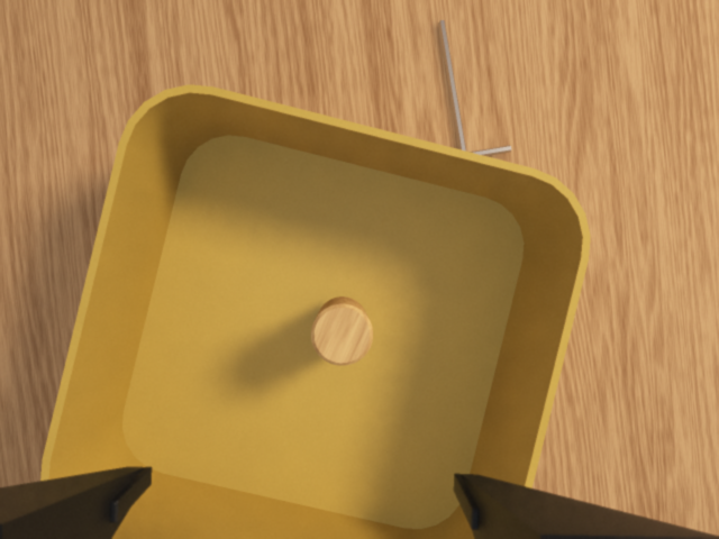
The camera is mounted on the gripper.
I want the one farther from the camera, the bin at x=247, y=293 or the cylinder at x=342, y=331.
bin

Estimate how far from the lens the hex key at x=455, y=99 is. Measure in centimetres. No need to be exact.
27

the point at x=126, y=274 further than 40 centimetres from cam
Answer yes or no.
No.

